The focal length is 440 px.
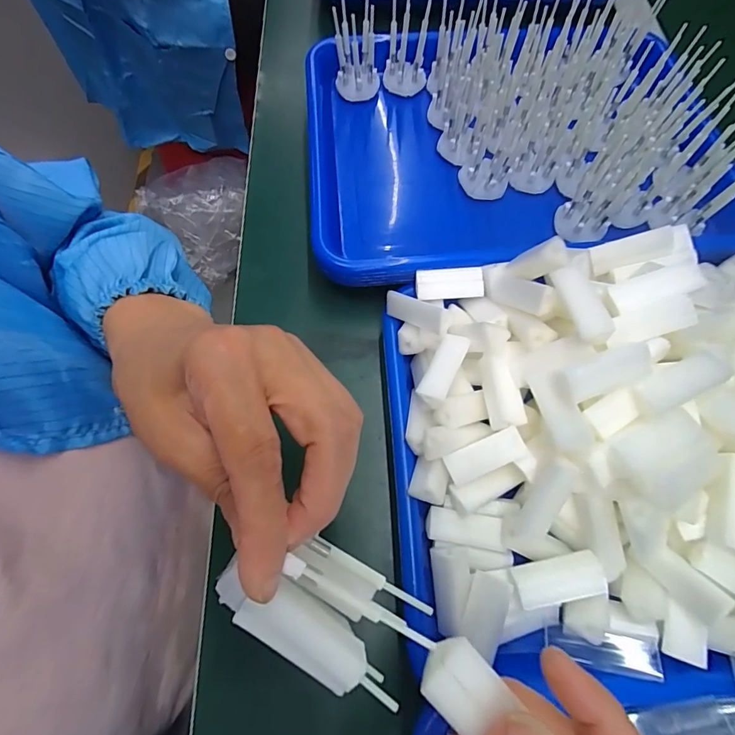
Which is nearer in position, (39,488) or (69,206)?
(39,488)

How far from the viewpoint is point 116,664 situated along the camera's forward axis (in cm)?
23.3

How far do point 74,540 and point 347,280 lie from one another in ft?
0.691

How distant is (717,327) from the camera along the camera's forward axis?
24.7cm

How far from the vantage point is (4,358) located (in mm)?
184

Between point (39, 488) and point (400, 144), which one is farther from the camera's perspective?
point (400, 144)

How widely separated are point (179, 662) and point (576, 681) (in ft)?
0.842

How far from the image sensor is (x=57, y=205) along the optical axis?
250 millimetres

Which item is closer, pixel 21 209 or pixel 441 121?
pixel 21 209

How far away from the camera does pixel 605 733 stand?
0.490ft

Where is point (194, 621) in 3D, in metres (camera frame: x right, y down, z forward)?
(-0.119, 0.173, 0.322)

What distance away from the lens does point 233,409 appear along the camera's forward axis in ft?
0.486

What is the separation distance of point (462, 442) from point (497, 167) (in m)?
0.219

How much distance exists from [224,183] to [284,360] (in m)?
1.019

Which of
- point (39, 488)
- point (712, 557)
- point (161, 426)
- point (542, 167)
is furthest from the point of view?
point (542, 167)

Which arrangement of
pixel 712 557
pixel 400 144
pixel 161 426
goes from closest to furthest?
pixel 161 426
pixel 712 557
pixel 400 144

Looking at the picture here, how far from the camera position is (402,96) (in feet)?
1.257

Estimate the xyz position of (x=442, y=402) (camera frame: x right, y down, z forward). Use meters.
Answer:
(0.044, 0.019, 0.261)

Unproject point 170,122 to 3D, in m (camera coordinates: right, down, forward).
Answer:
(-0.461, -0.576, 0.981)

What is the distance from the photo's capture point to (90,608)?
0.702 feet

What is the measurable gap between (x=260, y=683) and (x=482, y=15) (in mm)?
495

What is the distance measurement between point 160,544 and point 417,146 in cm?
36.2

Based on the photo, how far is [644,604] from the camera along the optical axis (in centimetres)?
24.1
